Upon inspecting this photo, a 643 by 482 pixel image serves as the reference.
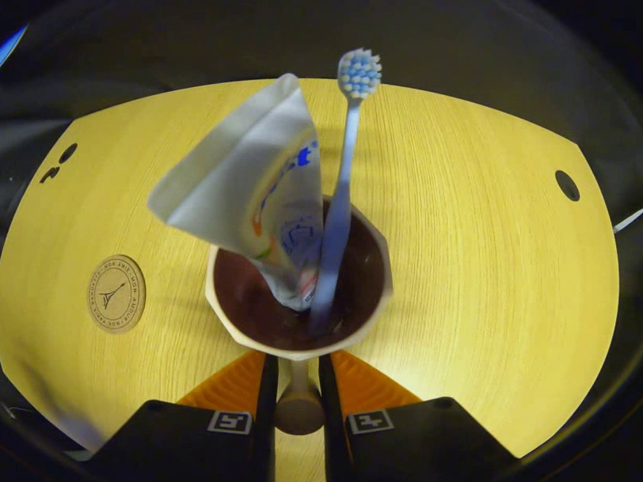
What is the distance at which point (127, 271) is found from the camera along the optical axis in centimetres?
20.2

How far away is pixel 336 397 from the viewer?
85mm

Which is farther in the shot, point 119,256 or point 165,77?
point 165,77

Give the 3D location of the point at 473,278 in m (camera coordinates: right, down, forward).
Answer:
(0.138, 0.038, 0.198)

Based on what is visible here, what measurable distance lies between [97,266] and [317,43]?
0.395 metres

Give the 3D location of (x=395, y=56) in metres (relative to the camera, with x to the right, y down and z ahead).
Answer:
(0.101, -0.255, 0.226)

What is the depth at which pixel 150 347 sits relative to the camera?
0.176 metres

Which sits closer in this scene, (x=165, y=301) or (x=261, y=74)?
(x=165, y=301)

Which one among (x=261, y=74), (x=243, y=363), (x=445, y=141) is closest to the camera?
(x=243, y=363)

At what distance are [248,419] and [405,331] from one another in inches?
6.05

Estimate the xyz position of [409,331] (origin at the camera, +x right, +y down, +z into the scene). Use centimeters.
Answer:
(7.2, 8.1, 18.5)

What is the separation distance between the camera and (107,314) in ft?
0.604

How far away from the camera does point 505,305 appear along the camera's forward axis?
0.617 ft

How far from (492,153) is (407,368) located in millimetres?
290

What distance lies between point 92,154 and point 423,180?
485 mm

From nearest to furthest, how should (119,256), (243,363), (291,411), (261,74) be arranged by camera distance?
(291,411) → (243,363) → (119,256) → (261,74)

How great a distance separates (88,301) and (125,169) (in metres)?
0.197

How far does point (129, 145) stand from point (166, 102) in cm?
10.7

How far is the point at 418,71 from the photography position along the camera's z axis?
0.247m

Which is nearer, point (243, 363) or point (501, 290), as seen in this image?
point (243, 363)

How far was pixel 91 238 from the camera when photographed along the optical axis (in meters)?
0.215

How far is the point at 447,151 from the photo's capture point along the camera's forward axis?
24.7 centimetres

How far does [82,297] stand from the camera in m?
0.188
